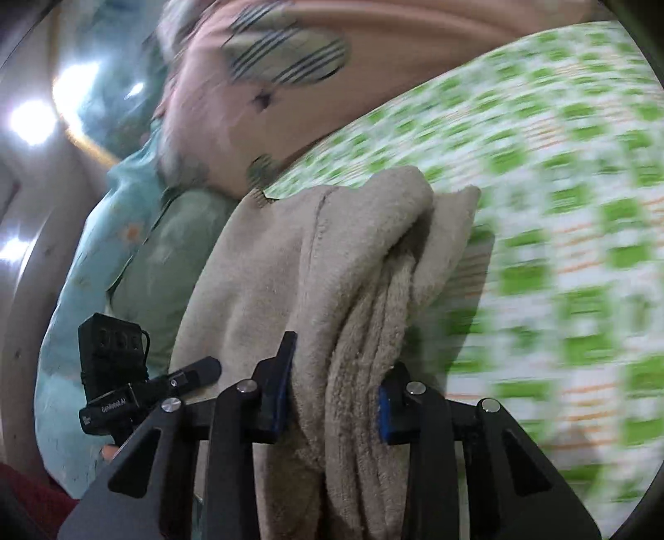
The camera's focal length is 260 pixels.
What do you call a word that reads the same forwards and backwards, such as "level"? A palindrome
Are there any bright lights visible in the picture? Yes, on the left side.
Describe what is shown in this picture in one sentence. A black gripper holds a fuzzy beige cloth over a bed with a patterned sheet, with pillows or bedding in pink, green and light blue behind it.
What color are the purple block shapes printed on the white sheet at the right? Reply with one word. Green
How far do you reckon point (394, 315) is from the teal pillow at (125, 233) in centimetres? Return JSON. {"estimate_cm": 87}
